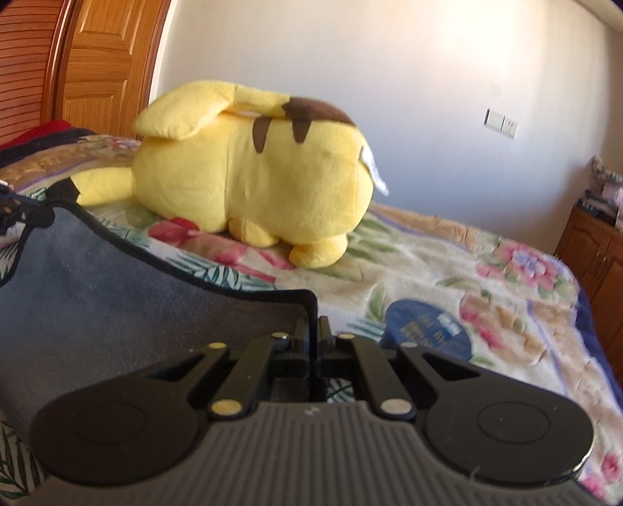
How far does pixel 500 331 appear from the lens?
33.4cm

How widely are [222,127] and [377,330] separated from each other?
326 millimetres

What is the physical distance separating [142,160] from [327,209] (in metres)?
0.28

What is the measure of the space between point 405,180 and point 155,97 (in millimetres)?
1528

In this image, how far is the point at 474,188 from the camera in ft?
3.91

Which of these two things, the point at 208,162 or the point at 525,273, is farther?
the point at 525,273

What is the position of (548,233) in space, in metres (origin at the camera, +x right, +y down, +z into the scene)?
(1.235, -0.112, 1.138)

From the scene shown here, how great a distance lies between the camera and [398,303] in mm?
196

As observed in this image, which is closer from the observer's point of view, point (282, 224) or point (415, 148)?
point (282, 224)

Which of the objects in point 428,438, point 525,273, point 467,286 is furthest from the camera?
point 525,273

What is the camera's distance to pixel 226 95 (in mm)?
351

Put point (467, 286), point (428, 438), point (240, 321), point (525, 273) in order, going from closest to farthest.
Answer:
point (428, 438) < point (240, 321) < point (467, 286) < point (525, 273)

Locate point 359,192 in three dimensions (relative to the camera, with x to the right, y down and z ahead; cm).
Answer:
(5.9, -7.8, 35.1)

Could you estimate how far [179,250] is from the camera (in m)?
0.30

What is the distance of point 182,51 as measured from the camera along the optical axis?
4.042 ft

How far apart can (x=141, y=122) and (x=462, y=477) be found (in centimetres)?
45.2

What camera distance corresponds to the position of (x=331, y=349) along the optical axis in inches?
3.85

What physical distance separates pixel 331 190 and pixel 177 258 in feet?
0.64

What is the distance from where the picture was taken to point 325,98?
1.21m

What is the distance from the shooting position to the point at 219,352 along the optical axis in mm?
81

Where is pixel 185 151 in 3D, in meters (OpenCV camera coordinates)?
(-0.173, -0.141, 0.347)

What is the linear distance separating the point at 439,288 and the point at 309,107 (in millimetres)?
318

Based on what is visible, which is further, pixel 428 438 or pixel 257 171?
pixel 257 171
